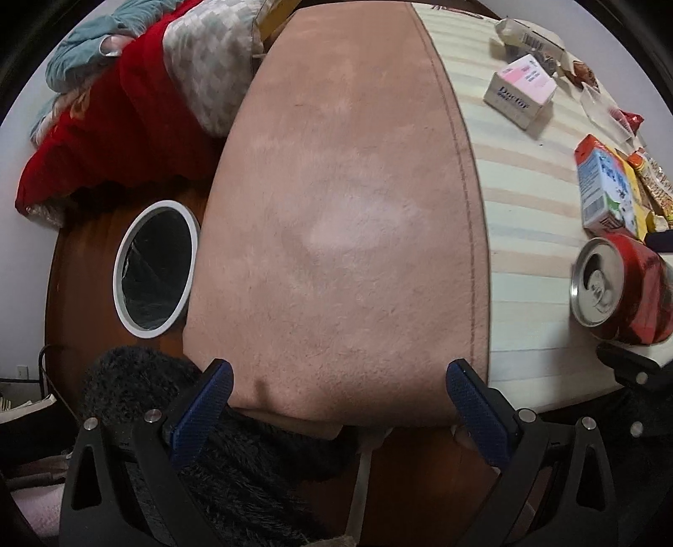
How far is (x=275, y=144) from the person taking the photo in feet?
0.553

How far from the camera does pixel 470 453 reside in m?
0.469

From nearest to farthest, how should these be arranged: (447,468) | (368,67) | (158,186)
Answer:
(368,67), (447,468), (158,186)

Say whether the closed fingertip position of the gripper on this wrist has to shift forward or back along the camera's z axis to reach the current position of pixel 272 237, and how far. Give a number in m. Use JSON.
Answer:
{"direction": "forward", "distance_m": 0.023}

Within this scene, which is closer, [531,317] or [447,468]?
[531,317]

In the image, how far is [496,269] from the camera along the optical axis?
0.430ft

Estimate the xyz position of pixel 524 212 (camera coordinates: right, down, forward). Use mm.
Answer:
(124, -49, 134)

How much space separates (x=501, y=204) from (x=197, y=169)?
0.755 metres

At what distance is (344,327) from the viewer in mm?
137

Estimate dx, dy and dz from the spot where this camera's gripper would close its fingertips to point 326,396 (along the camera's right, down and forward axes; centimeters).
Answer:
(-0.6, 2.6, 0.1)

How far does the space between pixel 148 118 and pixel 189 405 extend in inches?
26.59

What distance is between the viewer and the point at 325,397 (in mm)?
132

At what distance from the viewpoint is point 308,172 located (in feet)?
0.521

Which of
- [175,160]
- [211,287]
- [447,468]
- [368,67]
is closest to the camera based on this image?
[211,287]

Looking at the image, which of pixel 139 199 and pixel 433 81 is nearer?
pixel 433 81

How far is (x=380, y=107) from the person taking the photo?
0.536ft

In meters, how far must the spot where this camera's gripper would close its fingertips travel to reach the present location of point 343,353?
0.005

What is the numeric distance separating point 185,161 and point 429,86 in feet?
2.196

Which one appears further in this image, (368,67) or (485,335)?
(368,67)

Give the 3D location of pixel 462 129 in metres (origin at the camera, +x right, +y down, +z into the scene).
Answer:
(0.092, -0.116, 0.151)

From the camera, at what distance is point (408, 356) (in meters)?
0.130

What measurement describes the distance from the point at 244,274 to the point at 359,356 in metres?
0.084

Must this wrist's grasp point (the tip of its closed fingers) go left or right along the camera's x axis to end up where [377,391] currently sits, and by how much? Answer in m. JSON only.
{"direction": "right", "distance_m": 0.021}

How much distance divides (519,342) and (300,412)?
134mm

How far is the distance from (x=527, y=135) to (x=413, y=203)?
0.444 feet

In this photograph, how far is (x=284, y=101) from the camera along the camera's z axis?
0.179 meters

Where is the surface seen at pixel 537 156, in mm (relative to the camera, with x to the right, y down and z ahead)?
(158, -102, 140)
